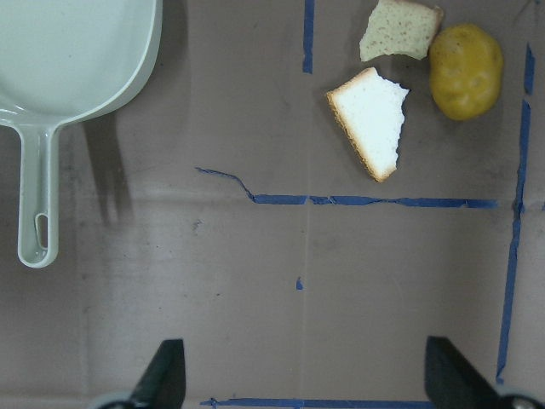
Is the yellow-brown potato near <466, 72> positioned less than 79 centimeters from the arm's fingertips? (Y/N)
Y
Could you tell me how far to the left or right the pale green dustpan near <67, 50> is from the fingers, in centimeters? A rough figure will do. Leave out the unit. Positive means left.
23
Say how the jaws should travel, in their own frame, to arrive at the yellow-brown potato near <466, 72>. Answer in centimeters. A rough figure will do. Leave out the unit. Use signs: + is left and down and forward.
-17, -16, 24
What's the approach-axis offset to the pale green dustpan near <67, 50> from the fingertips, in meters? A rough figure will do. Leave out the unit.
0.27
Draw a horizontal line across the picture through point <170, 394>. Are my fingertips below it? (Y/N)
N
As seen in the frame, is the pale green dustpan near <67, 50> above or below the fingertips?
above
